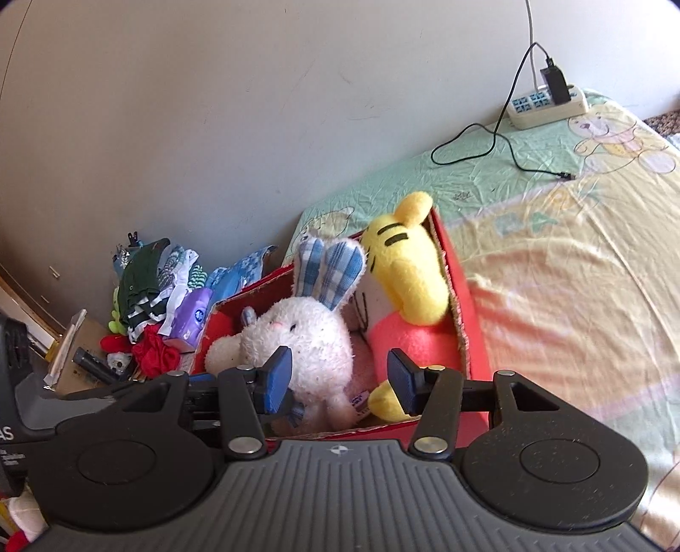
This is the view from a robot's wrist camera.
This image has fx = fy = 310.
[INFO] farther item, pixel (336, 362) vs pixel (270, 509): Pixel (336, 362).
[INFO] farther from lens, pixel (255, 376) or pixel (385, 81): Pixel (385, 81).
[INFO] camera-to-pixel (517, 237) distance: 34.7 cm.
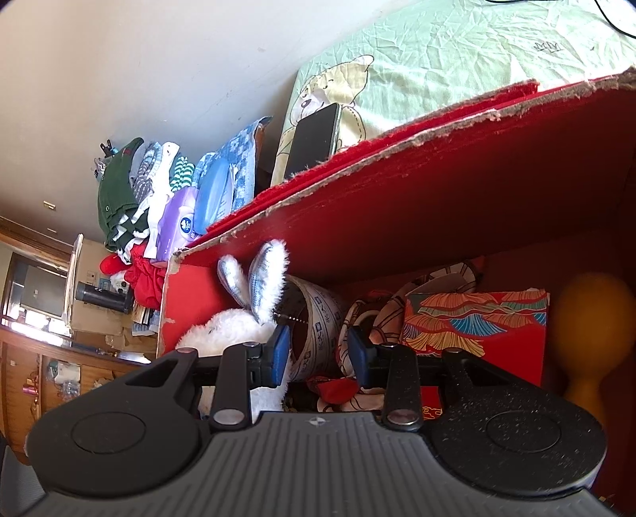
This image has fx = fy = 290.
[INFO] farther item, pixel (469, 84) vs pixel (345, 98): Pixel (345, 98).
[INFO] farther from lens, pixel (381, 300) or pixel (363, 344): Pixel (381, 300).
[INFO] camera-to-pixel (201, 309) distance: 21.2 cm.
